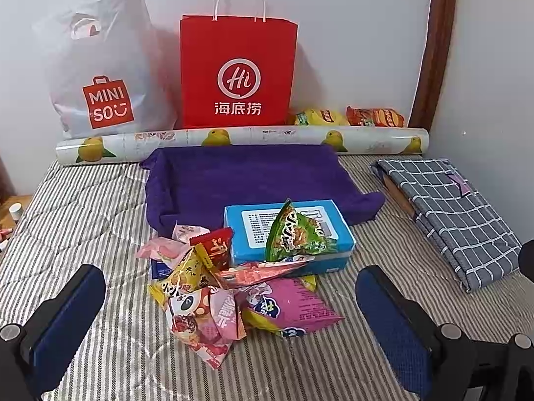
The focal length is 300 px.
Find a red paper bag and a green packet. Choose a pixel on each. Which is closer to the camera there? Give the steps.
Red paper bag: pixel (236, 71), depth ≈ 56.0 cm
Green packet: pixel (297, 233), depth ≈ 30.7 cm
Depths: 30.7 < 56.0
Answer: green packet
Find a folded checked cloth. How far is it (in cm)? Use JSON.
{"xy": [447, 209], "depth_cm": 45.6}
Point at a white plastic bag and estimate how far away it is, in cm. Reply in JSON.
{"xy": [99, 71], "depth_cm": 48.8}
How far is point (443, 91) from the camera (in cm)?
69.5
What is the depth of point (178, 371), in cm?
26.3
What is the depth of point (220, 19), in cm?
50.6
